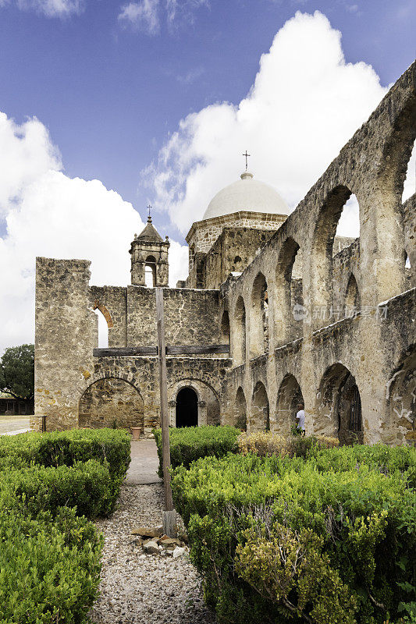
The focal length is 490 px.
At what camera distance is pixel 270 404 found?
38.5 ft

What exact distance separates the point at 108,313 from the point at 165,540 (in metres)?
13.1

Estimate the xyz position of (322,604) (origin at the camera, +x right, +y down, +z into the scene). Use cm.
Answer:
(60, 153, 254)

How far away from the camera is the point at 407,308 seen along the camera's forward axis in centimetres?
610

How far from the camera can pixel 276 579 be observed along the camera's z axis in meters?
2.54

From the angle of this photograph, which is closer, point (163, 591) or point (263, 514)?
point (263, 514)

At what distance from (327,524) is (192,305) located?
15.8 meters

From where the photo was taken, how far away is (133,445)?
1442 centimetres

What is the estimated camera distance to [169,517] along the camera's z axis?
216 inches

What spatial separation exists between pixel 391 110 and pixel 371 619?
599cm

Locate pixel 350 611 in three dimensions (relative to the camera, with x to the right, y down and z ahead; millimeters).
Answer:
(744, 1568, 2545)

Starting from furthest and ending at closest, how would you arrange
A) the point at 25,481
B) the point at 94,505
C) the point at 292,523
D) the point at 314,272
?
the point at 314,272 > the point at 94,505 > the point at 25,481 > the point at 292,523

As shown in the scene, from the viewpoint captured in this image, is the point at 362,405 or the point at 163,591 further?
the point at 362,405

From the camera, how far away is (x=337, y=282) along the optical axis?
1388cm

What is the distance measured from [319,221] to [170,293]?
33.0 ft

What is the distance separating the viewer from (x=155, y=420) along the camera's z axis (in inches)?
629

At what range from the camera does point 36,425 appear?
15.2m

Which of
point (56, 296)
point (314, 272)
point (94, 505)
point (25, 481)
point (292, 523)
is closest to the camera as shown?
point (292, 523)

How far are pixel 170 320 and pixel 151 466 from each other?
27.8 ft

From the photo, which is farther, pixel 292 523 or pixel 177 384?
pixel 177 384

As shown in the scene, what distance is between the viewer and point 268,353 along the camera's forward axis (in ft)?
38.9

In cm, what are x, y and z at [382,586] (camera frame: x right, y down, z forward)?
(103, 162, 286)

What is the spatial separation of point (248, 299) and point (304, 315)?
15.1 feet
